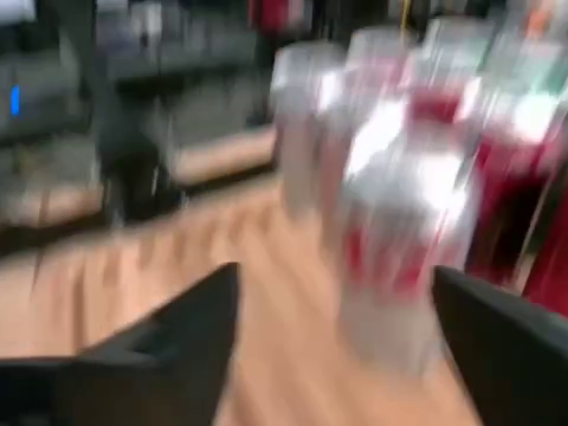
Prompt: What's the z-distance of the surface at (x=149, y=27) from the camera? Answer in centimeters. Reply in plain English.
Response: The surface at (x=149, y=27) is at a depth of 119.4 cm.

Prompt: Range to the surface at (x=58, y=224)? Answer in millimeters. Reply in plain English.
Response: Looking through the camera, the surface at (x=58, y=224) is about 672 mm away.

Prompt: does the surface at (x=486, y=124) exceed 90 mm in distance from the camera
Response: Yep

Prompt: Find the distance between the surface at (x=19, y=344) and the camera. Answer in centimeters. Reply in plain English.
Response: From the lens, the surface at (x=19, y=344) is about 48.4 cm away.

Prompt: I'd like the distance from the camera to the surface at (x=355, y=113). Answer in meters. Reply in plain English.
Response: The range from the camera to the surface at (x=355, y=113) is 0.229 m.

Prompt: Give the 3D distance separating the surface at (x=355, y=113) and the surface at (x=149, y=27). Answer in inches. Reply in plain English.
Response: The straight-line distance between the surface at (x=355, y=113) and the surface at (x=149, y=27) is 46.4 in.

